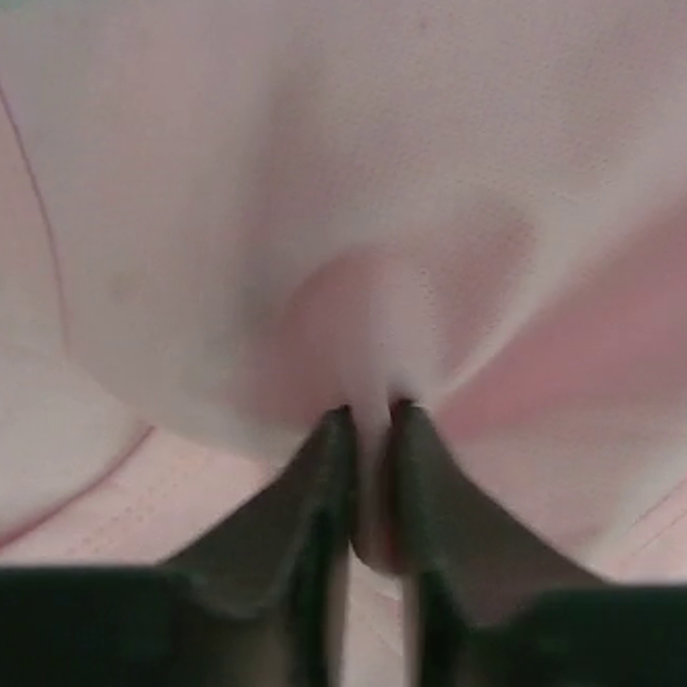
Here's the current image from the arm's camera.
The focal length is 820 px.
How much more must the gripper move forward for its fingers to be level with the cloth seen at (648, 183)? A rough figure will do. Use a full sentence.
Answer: Moving straight along its axis, the tool tip reaches the level of the cloth after 57mm.
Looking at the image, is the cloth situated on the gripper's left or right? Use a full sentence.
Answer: Relative to my fingers, the cloth is on my right.
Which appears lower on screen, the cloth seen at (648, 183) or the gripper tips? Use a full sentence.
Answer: In the shot, the gripper tips appear lower than the cloth seen at (648, 183).
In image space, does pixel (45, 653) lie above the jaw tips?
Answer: No.
